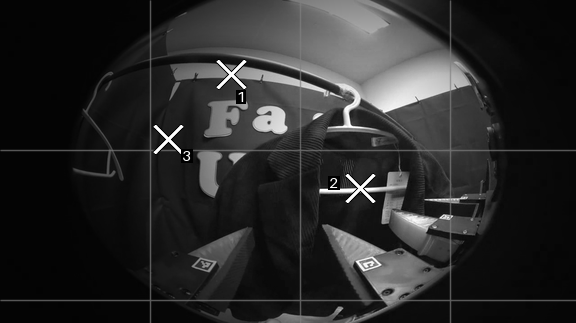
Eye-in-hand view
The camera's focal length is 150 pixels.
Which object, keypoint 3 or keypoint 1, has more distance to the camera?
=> keypoint 1
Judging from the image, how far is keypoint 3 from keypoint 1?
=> 0.798m
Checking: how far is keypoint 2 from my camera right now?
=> 0.167m
